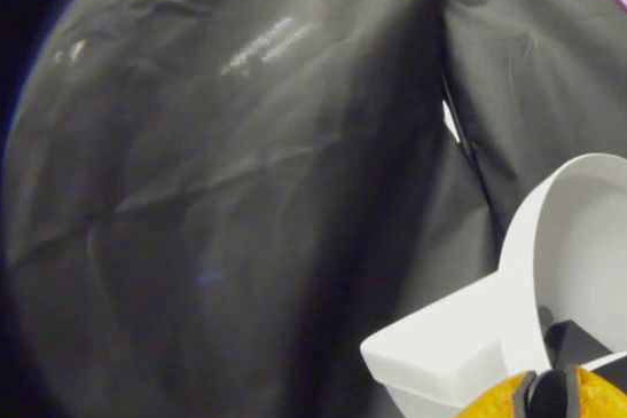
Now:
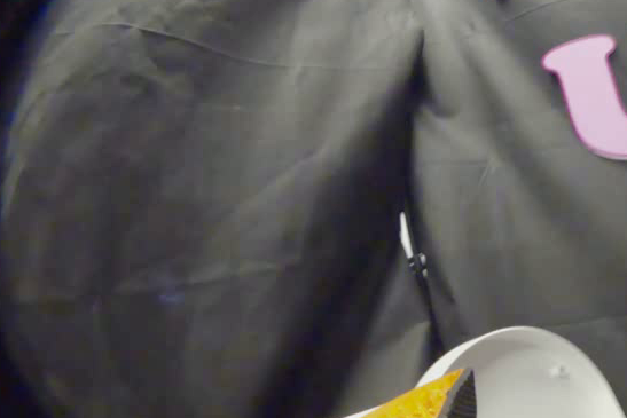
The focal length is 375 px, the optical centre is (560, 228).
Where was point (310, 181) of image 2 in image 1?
[345, 65]
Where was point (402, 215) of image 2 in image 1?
[444, 102]
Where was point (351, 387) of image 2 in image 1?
[411, 286]
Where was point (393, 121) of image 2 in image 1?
[423, 12]
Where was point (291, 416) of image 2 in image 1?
[341, 325]
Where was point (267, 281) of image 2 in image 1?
[305, 166]
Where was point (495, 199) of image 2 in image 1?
[544, 73]
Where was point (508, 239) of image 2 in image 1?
[563, 110]
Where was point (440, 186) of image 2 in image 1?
[482, 67]
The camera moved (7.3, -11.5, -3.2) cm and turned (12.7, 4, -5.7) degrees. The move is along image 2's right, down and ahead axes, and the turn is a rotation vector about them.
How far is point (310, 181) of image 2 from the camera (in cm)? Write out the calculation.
Same point in image 1: (345, 65)
Lens distortion: too large to triangulate
Estimated depth ≈ 47.8 cm
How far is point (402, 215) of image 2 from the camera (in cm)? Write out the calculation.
Same point in image 1: (444, 102)
Lens distortion: too large to triangulate
Estimated depth ≈ 68.6 cm
